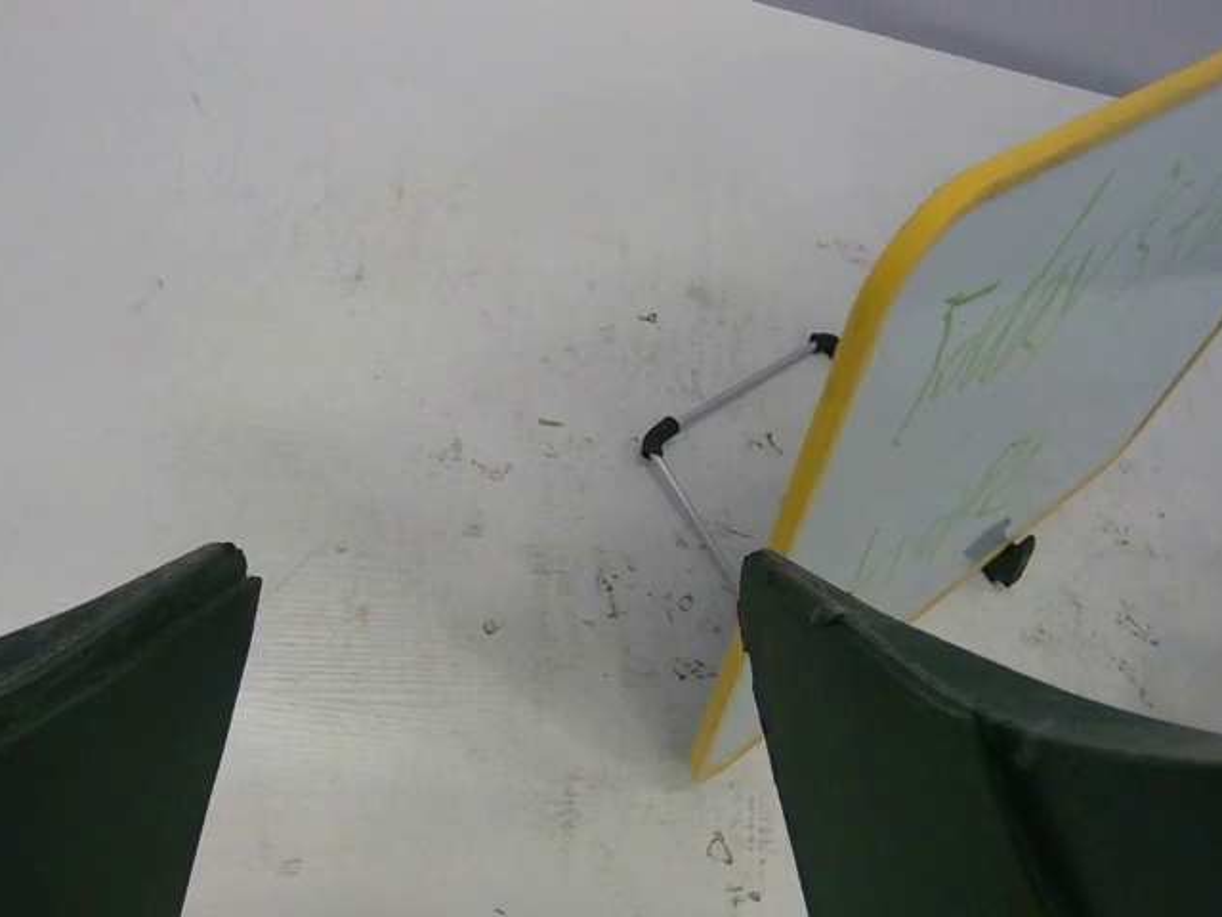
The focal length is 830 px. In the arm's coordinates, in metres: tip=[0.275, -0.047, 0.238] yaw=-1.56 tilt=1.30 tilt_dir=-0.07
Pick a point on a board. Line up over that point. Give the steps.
Board: at (1054, 287)
Going straight down, the gripper lands at: (368, 710)
Offset right in the picture ≈ 0.156 m
Offset up in the picture ≈ 0.090 m
Picture right, in the arm's axes = (cos(yaw), sin(yaw)) = (cos(-1.56), sin(-1.56)) = (0.011, -1.000)
Picture up, in the arm's axes = (-sin(yaw), cos(yaw)) = (1.000, 0.011)
Move = offset right × picture right + offset up × picture up = 0.156 × (0.011, -1.000) + 0.090 × (1.000, 0.011) = (0.092, -0.155) m
Goal = tip + move = (0.275, -0.047) + (0.092, -0.155) = (0.367, -0.202) m
Length of the move = √(0.092² + (-0.155)²) = 0.180 m
Lined up before the move (within 0.02 m)? 0.180 ≥ 0.02, so no
